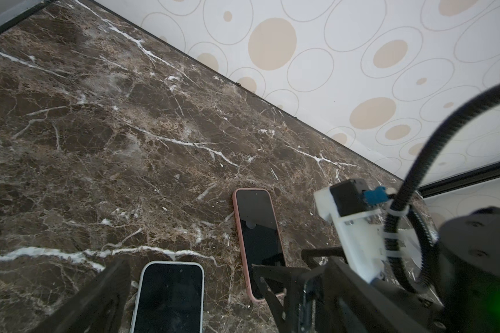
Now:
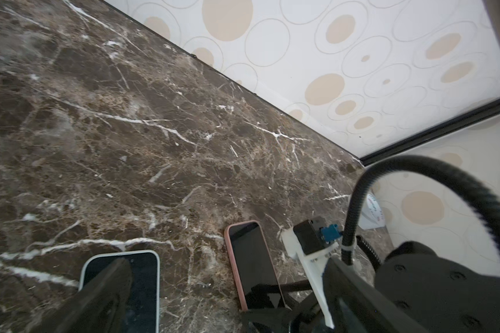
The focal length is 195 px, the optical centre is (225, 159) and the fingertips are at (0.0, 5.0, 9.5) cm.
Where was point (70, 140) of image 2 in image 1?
[138, 159]
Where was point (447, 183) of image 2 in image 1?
out of view
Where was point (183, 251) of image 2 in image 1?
[225, 268]
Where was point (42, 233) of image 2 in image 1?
[114, 236]
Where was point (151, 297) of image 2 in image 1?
[196, 309]
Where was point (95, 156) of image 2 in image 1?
[155, 173]
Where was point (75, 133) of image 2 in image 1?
[141, 153]
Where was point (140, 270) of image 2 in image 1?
[188, 281]
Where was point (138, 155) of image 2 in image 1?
[188, 174]
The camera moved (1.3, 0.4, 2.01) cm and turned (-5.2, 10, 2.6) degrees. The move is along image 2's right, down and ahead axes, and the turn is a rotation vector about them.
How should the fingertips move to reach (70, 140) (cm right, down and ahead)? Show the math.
Match in image 1: (138, 159)
Lens distortion: small
Corrected for the turn = (138, 159) rotated by (5.2, -10, -2.6) degrees = (93, 146)
Disparity in x = 93 − 70 = 23 px
Pixels from centre = 93 − 225 = -132 px
Depth = (focal length × move right − pixels from centre × move ahead) ÷ disparity = (195 × 1.3 − (-132) × 2.01) ÷ 23 = (253.5 − (-265.32)) ÷ 23 = 518.82 ÷ 23 = 22.6 cm
Right of the camera ≈ -18.0 cm
Down from the camera ≈ -2.0 cm
Offset = (right, down, depth) − fingertips = (-18.0, -2.0, 22.6) − (0.0, 5.0, 9.5) = (-18.0, -7.0, 13.1) cm
Between the fingers? no
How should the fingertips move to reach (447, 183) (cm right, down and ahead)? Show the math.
Match in image 1: out of view, so can't triangulate
Estimated depth ≈ 9.5 cm
Right of the camera = (x − centre x) × depth ÷ focal length = (447 − 225) × 9.5 ÷ 195 = 10.8 cm
Down from the camera = (y − centre y) × depth ÷ focal length = (183 − 159) × 9.5 ÷ 195 = 1.2 cm
Offset = (right, down, depth) − fingertips = (10.8, 1.2, 9.5) − (0.0, 5.0, 9.5) = (10.8, -3.8, 0.0) cm
Between the fingers? no
